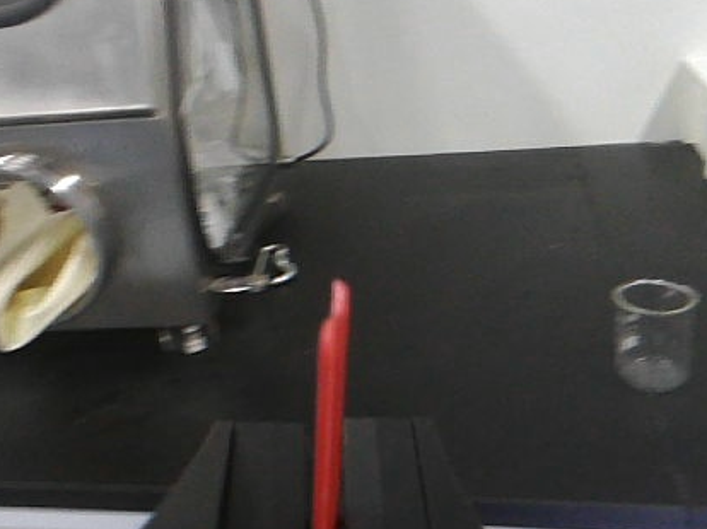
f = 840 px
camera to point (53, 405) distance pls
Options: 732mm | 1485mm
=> 732mm
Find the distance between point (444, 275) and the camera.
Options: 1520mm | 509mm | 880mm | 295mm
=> 880mm
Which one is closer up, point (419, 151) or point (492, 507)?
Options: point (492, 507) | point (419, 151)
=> point (492, 507)
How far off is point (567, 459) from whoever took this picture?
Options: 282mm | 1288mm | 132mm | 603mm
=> 603mm
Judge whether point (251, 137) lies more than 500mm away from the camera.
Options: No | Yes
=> Yes
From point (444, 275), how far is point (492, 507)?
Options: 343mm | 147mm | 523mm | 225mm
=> 343mm
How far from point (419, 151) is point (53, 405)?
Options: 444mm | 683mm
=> 683mm
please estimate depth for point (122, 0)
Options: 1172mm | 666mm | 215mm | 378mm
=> 666mm
